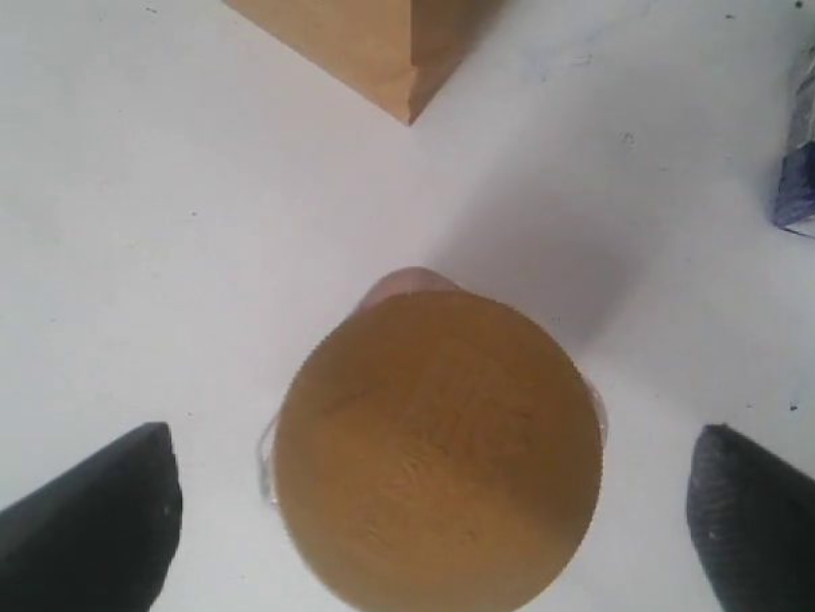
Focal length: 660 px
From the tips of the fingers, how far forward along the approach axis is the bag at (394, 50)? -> Looks like 21.0 centimetres.
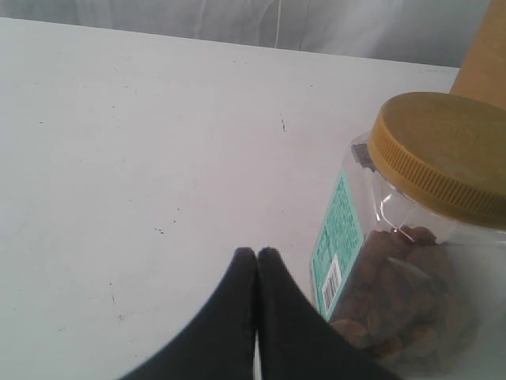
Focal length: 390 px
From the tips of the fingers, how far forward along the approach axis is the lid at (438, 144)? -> Looks like 7.4 centimetres.
